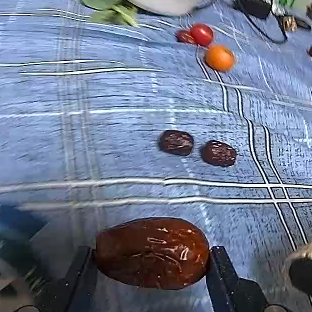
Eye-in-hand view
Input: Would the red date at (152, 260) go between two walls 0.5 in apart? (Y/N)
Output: N
